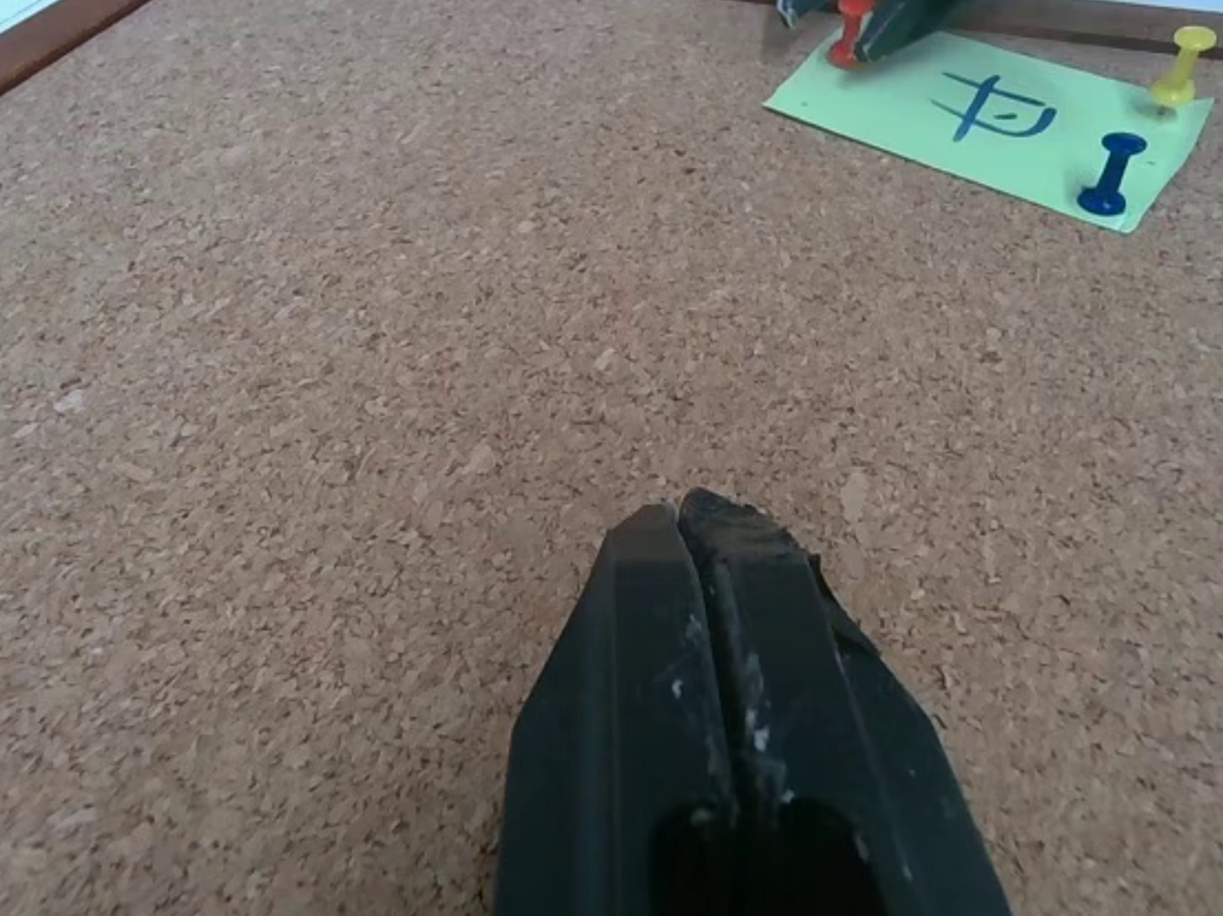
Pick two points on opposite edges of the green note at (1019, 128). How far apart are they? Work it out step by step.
Actual size ≈ 7.6 cm
Opposite edges: (792, 73), (1176, 167)
Size in pixels = √((1176 - 792)² + (167 - 73)²) = 395 px
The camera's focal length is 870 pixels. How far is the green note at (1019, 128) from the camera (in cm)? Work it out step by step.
Distance from the camera = focal length · actual size / size in pixels = 870 · 7.6 / 395 = 16.7 cm
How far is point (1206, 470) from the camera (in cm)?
11.3
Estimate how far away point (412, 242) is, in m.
0.147
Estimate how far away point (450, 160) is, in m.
0.163
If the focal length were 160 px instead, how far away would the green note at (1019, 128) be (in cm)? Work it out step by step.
Distance from the camera = focal length · actual size / size in pixels = 160 · 7.6 / 395 = 3.1 cm
